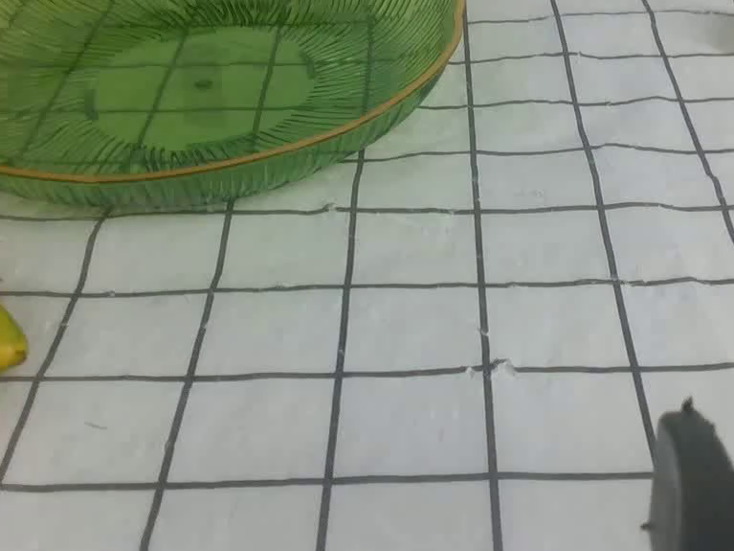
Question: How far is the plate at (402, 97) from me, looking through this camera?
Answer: 33.2 cm

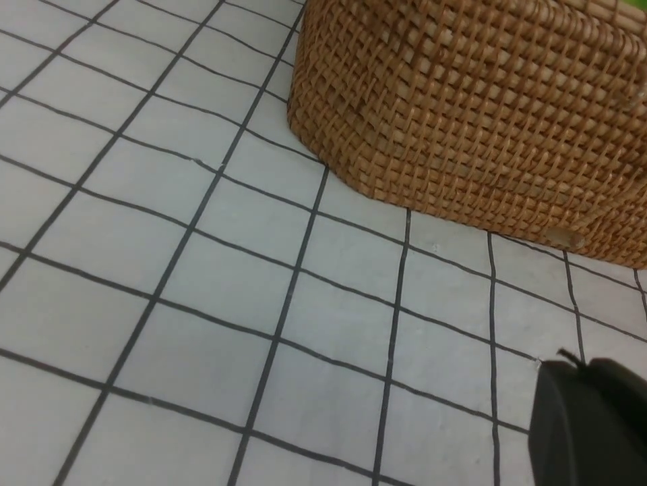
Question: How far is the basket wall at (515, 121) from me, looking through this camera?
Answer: 27.4 cm

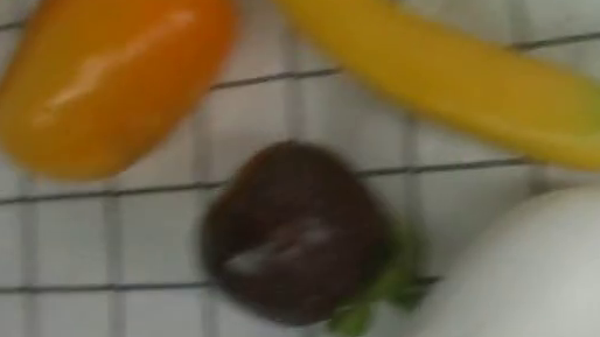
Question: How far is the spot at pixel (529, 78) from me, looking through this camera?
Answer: 32.8 cm

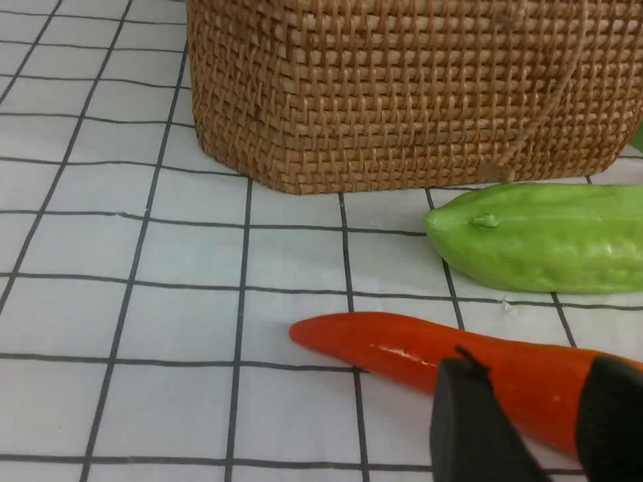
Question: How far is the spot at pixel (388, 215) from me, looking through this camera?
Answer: 30.5 cm

